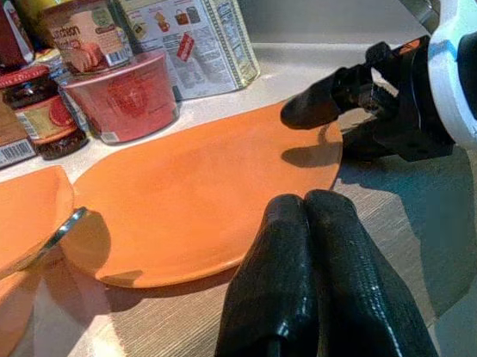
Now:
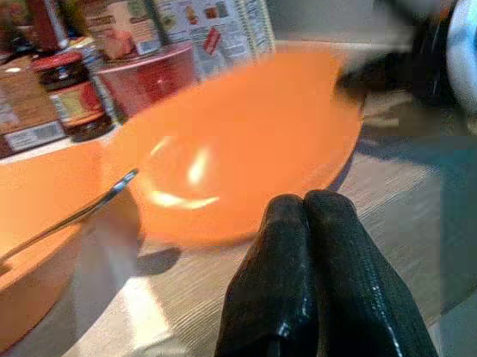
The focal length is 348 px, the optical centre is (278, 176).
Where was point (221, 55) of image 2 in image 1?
[196, 61]
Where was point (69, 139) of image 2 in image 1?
[39, 158]
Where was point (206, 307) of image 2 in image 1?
[173, 350]
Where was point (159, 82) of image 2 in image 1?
[131, 94]
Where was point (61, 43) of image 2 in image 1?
[26, 57]
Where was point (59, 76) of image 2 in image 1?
[24, 93]
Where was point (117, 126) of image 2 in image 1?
[91, 140]
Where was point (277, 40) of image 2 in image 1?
[253, 42]
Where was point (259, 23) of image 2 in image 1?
[233, 27]
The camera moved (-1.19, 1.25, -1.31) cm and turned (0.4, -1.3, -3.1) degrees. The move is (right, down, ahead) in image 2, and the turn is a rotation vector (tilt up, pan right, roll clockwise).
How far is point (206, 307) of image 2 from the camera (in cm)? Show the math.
Match in image 1: (173, 350)
Lens distortion: small
Corrected for the turn = (173, 350) rotated by (-0.4, 1.3, 3.1) degrees = (172, 346)
Disparity in y = 346 - 307 = 39 px
Pixels from centre = 346 - 176 = 170 px
Depth = (focal length * move down - pixels from centre * move ahead) / disparity = (348 * 1.25 - 170 * (-1.31)) / 39 = (435 - (-222.7)) / 39 = 657.7 / 39 = 16.9 cm
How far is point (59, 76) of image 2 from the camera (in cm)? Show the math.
Match in image 1: (24, 93)
Lens distortion: small
Corrected for the turn = (24, 93) rotated by (-0.4, 1.3, 3.1) degrees = (41, 84)
Disparity in x = 41 - 59 = -18 px
Pixels from centre = 41 - 278 = -237 px
Depth = (focal length * move right - pixels from centre * move ahead) / disparity = (348 * (-1.19) - (-237) * (-1.31)) / (-18) = (-414.12 - 310.47) / (-18) = -724.59 / (-18) = 40.3 cm
